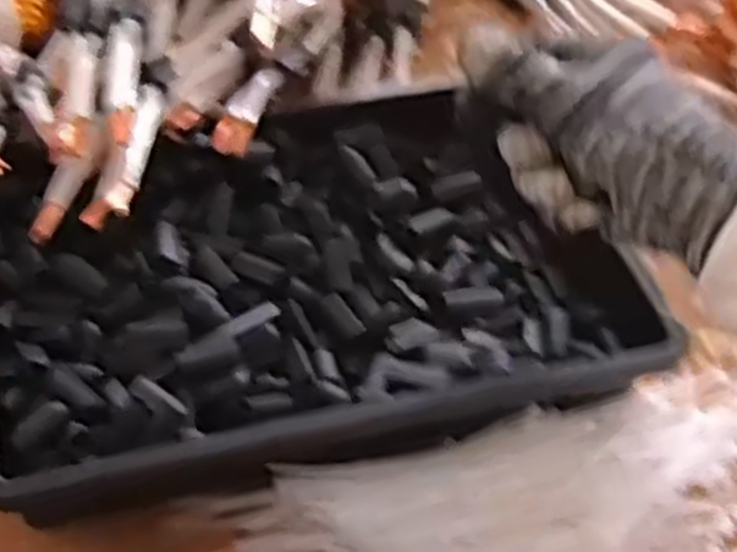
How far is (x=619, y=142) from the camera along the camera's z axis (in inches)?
15.34

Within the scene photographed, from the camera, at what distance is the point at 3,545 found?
457 millimetres

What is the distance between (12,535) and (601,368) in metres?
0.320

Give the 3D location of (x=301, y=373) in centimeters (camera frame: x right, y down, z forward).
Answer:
(-3.8, 5.4, 51.3)

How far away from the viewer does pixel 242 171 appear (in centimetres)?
57.8

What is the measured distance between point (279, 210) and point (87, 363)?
0.158m

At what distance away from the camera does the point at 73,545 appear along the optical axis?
0.463m

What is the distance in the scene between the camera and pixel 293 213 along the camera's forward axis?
58.2 centimetres

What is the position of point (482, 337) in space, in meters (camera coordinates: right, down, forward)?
(0.062, 0.036, 0.545)

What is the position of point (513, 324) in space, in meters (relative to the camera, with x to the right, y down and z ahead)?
(0.081, 0.029, 0.555)

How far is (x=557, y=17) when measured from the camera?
2.584 ft

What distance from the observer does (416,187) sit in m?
0.621

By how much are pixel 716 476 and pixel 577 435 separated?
0.264 ft

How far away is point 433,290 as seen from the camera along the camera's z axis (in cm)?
56.4

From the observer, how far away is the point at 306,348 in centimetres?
52.3
